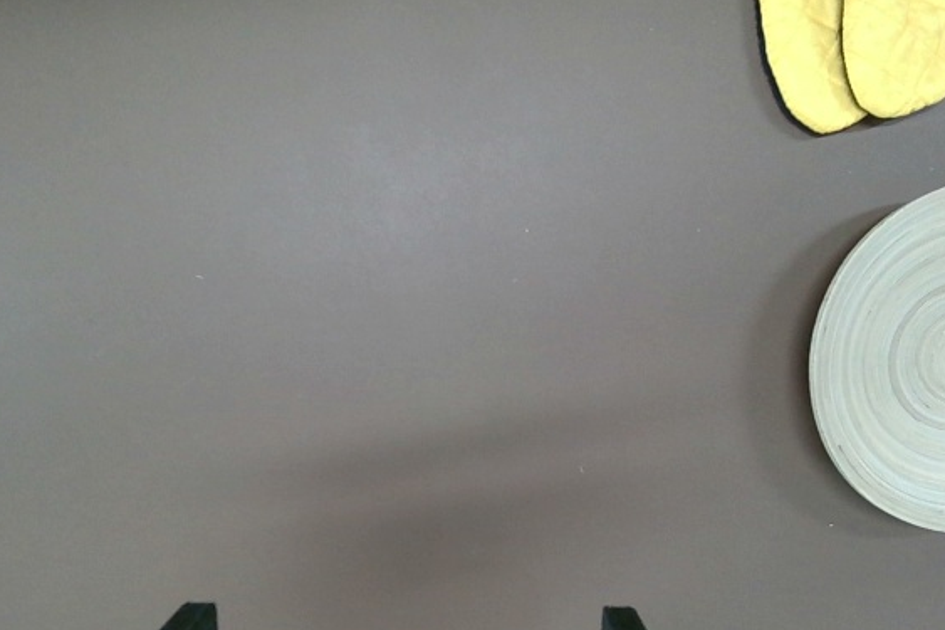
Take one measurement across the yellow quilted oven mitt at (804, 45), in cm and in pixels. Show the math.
True span ≈ 5.8 cm
Edges: (765, 51), (840, 40)
Span in the image = √((840 - 765)² + (51 - 40)²) = 76 px
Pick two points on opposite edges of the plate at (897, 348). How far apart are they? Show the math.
True span ≈ 26.4 cm
Edges: (897, 210), (897, 516)
Span in the image = 516 - 210 = 306 px
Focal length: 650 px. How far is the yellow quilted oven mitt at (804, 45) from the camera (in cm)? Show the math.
Depth = focal length · true span / span in the image = 650 · 5.8 / 76 = 49.6 cm
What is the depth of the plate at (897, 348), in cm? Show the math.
Depth = focal length · true span / span in the image = 650 · 26.4 / 306 = 56.1 cm
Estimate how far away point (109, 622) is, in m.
0.59
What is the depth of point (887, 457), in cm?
56.3
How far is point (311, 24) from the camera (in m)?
0.52
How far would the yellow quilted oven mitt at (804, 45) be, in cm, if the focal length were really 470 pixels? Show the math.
Depth = focal length · true span / span in the image = 470 · 5.8 / 76 = 35.9 cm
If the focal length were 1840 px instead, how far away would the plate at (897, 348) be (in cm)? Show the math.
Depth = focal length · true span / span in the image = 1840 · 26.4 / 306 = 158.7 cm
